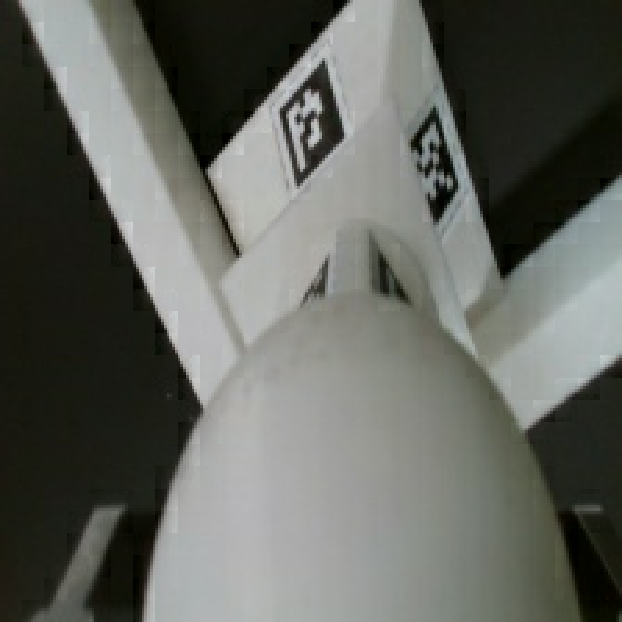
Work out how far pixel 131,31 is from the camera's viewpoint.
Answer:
0.158 m
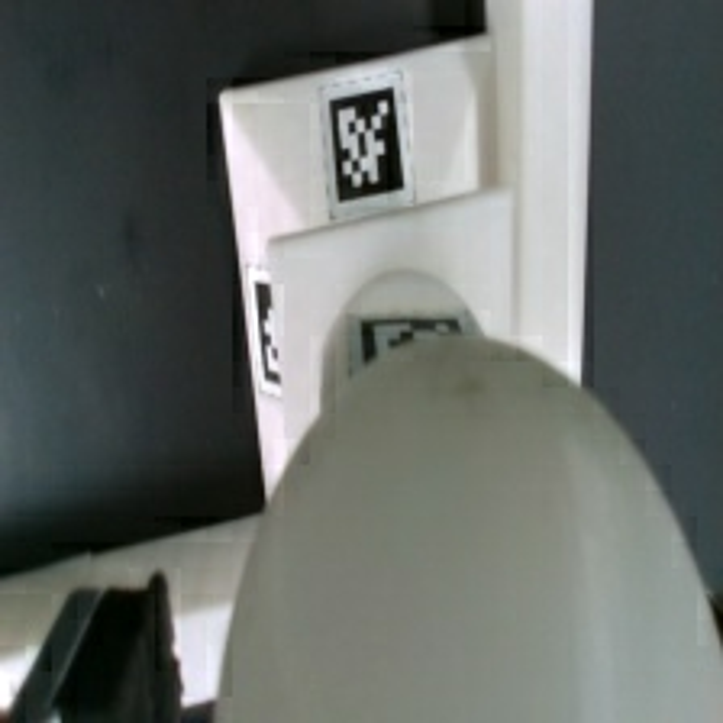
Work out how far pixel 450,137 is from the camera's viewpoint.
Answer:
0.156 m
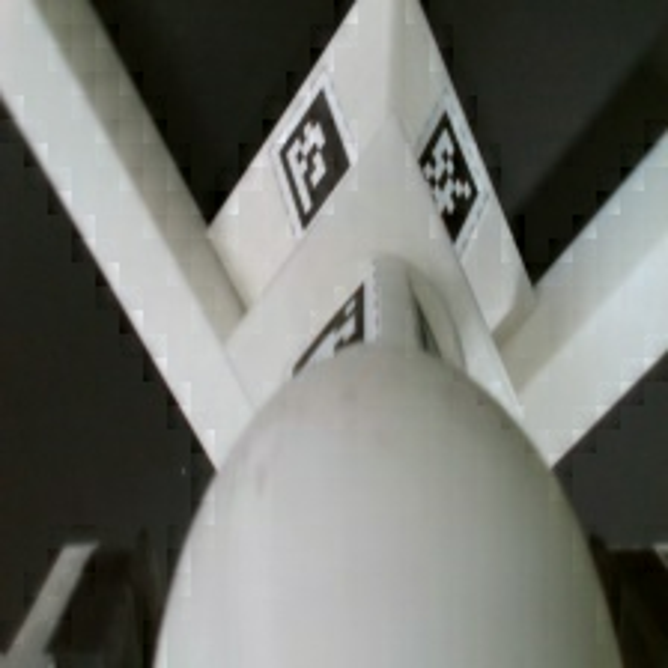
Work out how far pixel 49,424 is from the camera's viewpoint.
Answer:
0.202 m
